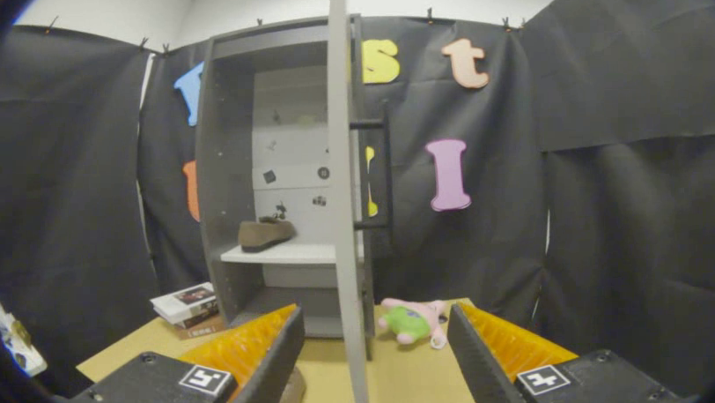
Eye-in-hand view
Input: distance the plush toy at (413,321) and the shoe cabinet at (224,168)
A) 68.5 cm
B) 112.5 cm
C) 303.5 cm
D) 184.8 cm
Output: A
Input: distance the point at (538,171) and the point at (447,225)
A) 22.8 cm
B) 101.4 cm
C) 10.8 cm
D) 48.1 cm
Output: D
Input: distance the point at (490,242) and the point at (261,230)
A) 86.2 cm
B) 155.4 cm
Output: A
